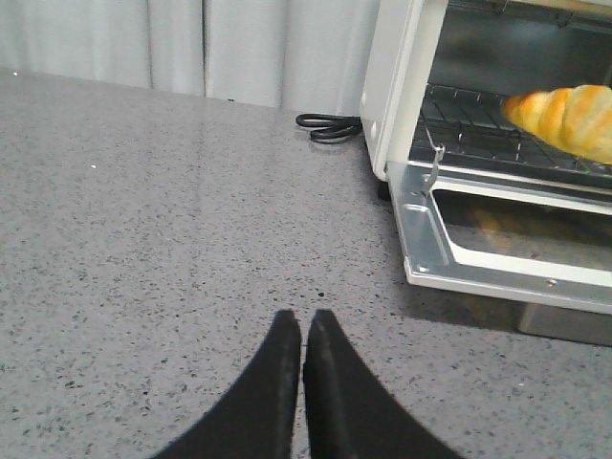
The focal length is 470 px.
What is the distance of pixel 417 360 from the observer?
25.8cm

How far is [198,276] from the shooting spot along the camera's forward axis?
0.979 feet

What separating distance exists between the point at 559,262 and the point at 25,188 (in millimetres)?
419

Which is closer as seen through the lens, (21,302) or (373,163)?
(21,302)

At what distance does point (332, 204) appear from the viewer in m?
0.416

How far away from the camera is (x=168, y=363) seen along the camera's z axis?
23.4 centimetres

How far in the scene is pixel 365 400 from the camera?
75mm

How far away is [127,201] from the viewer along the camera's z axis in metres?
0.372

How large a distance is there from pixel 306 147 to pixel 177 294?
0.971ft

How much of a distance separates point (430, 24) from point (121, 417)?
313mm

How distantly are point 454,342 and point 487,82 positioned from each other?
40.2 centimetres

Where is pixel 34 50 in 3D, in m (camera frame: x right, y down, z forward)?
(-0.368, -0.217, 0.645)

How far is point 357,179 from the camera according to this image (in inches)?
18.65

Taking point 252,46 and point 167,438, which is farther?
point 252,46

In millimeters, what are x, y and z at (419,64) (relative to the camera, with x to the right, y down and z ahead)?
(85, -110, 358)

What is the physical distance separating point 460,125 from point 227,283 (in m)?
0.363

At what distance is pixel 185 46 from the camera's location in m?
0.632

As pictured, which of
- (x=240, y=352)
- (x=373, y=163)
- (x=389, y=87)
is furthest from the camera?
(x=373, y=163)

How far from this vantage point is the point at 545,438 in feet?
0.734

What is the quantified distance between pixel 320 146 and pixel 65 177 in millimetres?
269

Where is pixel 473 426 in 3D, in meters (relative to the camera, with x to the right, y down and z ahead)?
(0.079, 0.102, 0.225)

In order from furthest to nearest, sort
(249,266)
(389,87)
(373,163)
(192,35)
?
1. (192,35)
2. (373,163)
3. (389,87)
4. (249,266)

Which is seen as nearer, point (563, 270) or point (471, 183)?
point (563, 270)
